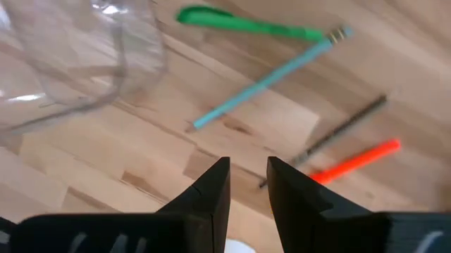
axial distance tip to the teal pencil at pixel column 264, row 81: 0.14 m
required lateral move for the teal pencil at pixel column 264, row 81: right
